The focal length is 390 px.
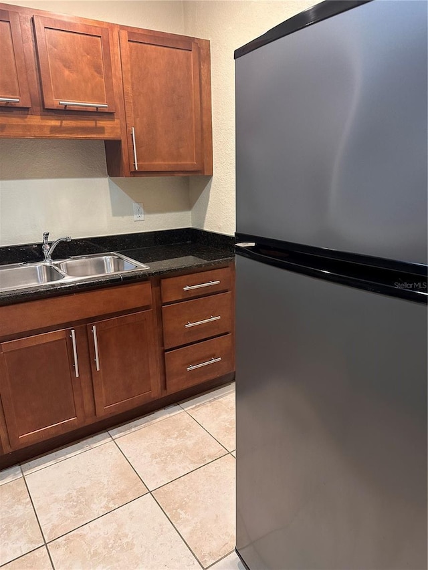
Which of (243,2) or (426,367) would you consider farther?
(243,2)

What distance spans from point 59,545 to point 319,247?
151 centimetres

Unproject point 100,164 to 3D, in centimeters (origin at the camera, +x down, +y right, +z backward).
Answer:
(-75, -70, -242)

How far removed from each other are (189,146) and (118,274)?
96cm

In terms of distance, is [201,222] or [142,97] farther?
[201,222]

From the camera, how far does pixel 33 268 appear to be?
2221mm

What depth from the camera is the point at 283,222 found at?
2.93 ft

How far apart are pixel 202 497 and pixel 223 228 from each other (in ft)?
5.15

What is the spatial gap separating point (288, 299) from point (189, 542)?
1159 millimetres

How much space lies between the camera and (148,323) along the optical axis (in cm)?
213

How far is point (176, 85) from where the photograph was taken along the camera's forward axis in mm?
2268

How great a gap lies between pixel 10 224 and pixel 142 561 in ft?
5.95

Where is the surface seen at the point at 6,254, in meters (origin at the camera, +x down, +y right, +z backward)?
(-0.17, -1.18, -2.21)

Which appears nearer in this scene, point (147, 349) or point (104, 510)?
point (104, 510)

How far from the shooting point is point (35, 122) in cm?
188

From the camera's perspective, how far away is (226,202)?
2512 millimetres

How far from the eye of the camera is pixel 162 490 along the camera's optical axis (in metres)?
1.76

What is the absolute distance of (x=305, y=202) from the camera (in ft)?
2.69

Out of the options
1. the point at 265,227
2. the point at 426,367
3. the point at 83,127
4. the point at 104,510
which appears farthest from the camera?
the point at 83,127

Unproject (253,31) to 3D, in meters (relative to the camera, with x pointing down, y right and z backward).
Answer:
(-1.37, 0.21, -2.11)

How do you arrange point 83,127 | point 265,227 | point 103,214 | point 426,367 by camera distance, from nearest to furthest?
point 426,367
point 265,227
point 83,127
point 103,214

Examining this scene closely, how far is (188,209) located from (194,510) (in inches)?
76.3

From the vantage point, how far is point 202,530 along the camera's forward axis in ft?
5.09
